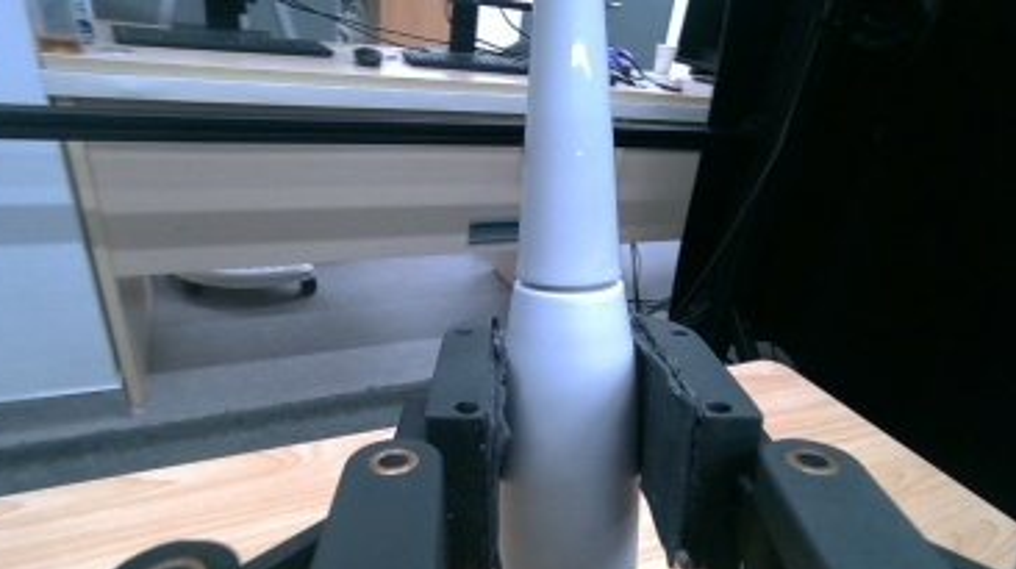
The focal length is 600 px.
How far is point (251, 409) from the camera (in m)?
1.323
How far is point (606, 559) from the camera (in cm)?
9.6
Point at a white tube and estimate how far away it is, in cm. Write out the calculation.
Location: (570, 476)
Endpoints: (509, 333), (628, 333)
Apparent size = 628 − 509 = 119 px
Actual size ≈ 1.8 cm
Depth = focal length × actual size / apparent size = 600 × 1.8 / 119 = 9.1 cm
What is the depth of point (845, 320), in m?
1.221
